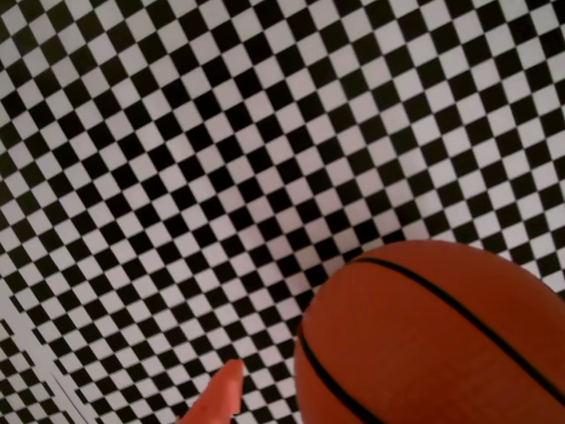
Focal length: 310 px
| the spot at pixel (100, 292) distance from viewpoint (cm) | 10.3 |
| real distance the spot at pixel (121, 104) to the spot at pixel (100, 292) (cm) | 6.1 |
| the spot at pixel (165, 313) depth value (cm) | 10.3 |
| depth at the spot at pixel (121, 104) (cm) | 9.0 |
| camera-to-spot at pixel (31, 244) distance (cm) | 10.0 |
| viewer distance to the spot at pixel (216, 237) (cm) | 9.7 |
